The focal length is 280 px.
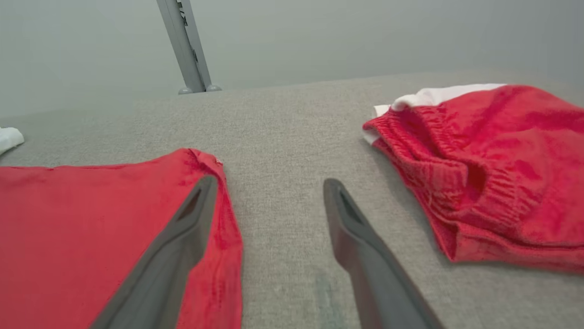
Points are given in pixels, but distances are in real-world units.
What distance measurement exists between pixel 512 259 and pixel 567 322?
35 millimetres

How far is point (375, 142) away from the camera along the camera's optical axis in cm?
21.3

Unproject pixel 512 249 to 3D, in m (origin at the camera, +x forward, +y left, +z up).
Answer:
(0.132, -0.104, -0.040)

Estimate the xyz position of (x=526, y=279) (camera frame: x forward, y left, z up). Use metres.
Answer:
(0.141, -0.120, -0.059)

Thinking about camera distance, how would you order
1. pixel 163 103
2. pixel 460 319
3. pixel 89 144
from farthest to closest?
pixel 163 103 > pixel 89 144 > pixel 460 319

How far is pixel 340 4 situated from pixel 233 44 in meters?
0.232

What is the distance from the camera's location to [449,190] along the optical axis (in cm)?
14.1

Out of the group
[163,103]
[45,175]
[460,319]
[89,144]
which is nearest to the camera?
[460,319]

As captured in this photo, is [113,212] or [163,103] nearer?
[113,212]

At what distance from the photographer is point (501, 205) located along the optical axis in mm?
128

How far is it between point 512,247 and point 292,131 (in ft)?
0.563

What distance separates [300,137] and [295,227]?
0.315 ft

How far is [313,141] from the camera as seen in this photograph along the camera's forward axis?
0.772 feet

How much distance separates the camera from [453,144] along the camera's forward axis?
0.170 metres

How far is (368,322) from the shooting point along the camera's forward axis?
2.69 inches

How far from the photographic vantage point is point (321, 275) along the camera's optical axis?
14.5cm

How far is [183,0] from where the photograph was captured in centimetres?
53.4

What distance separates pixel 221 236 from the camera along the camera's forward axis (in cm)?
15.9

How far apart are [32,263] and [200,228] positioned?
157 millimetres

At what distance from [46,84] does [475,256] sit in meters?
0.909

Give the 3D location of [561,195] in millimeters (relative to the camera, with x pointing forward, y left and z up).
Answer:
(141, -137, -16)

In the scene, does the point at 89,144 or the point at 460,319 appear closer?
the point at 460,319
